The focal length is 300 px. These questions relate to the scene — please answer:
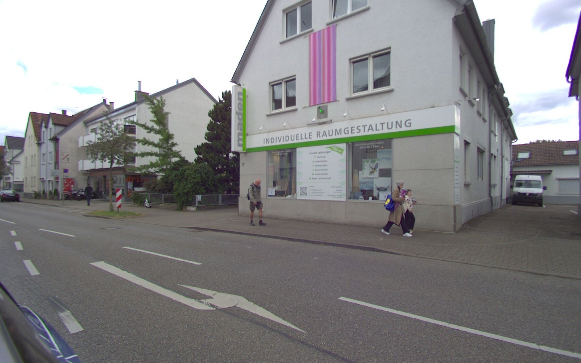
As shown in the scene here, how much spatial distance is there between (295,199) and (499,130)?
16652mm

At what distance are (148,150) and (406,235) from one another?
26756 mm

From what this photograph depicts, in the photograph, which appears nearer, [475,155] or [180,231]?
[180,231]

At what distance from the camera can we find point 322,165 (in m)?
12.1

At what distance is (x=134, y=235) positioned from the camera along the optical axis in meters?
9.89

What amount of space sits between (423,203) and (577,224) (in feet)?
20.1

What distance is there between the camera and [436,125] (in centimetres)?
941

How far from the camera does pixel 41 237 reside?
9.34 metres

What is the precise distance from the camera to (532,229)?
9.21 metres

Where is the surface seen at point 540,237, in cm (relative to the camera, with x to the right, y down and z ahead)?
(676, 148, 802)

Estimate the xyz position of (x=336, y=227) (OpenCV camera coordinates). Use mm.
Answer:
(1821, 1619, 10771)

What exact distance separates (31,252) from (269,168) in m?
9.08

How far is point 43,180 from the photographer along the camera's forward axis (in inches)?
1573

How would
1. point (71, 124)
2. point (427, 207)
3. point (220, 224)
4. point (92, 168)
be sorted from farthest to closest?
point (71, 124)
point (92, 168)
point (220, 224)
point (427, 207)

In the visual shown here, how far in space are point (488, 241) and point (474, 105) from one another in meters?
6.76

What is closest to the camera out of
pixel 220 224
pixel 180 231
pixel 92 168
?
pixel 180 231

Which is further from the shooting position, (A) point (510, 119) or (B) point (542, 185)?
(B) point (542, 185)

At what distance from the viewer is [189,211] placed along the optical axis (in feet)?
59.5

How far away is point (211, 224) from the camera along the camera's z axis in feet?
40.7

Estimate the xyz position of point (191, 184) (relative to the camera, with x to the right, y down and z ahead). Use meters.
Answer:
(-5.66, 0.22, 18.15)

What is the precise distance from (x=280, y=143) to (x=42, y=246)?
29.2 feet

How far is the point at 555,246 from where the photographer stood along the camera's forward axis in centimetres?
702
